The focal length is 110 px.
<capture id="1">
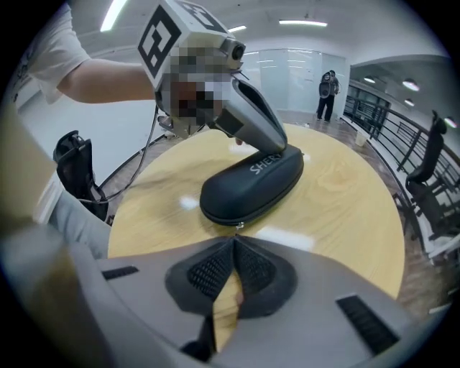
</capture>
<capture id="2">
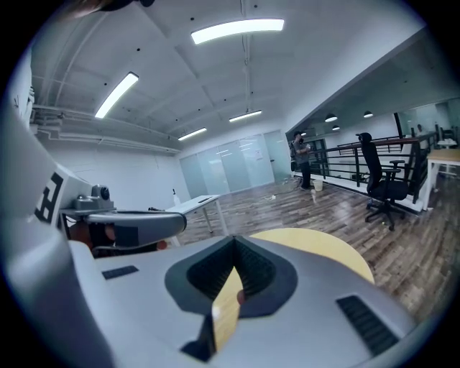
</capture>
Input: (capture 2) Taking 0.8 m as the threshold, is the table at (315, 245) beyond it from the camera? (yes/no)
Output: No
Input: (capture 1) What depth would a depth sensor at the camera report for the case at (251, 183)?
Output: 0.113 m
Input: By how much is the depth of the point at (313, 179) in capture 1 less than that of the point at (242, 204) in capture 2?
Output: 3.186 m
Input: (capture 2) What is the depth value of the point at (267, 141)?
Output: 4.845 m
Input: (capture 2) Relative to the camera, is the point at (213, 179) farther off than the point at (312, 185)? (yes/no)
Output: Yes
